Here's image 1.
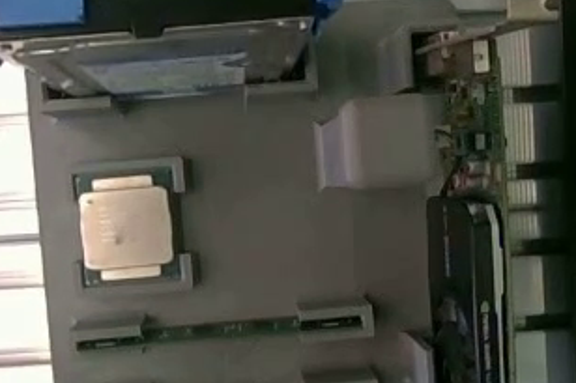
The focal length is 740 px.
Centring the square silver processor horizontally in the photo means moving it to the right.
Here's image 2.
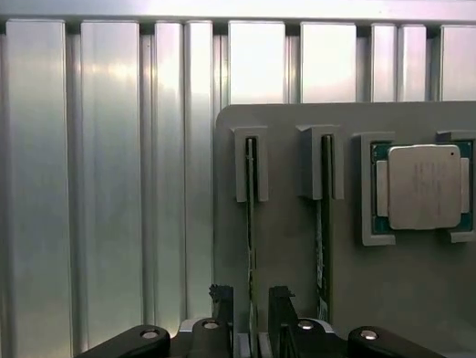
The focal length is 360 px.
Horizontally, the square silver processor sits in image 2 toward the right.
